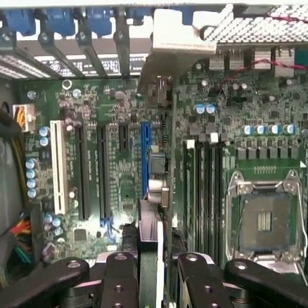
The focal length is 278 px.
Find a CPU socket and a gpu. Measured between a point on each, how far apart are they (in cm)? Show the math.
CPU socket: at (263, 217), depth ~ 27.4 cm
Gpu: at (153, 249), depth ~ 12.4 cm
Gap in the image plane ~ 12.1 cm
Depth gap = 27.4 - 12.4 = 15.0 cm
Distance = sqrt(gap in the image plane**2 + depth gap**2) = sqrt(12.1**2 + 15.0**2) = 19.3 cm
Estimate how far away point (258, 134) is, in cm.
25.9
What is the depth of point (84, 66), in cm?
20.6
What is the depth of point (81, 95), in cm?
25.9
